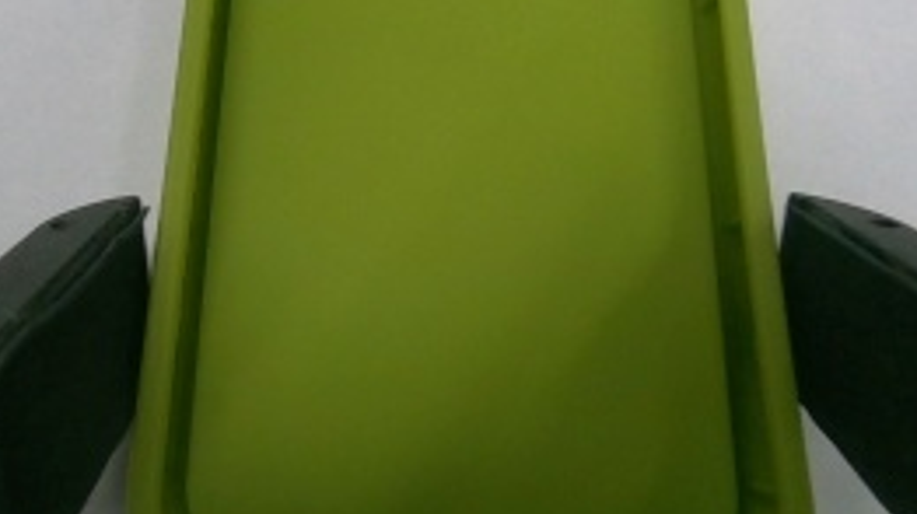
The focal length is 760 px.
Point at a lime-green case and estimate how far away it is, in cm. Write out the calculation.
Pixel: (467, 424)
Edges: (166, 190), (764, 190)
Size in the image = 764 − 166 = 598 px
Actual size ≈ 6.9 cm
Depth = focal length × actual size / size in the image = 760 × 6.9 / 598 = 8.8 cm
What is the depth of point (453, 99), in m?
0.097
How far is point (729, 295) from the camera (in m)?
0.089
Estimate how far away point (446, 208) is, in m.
0.093
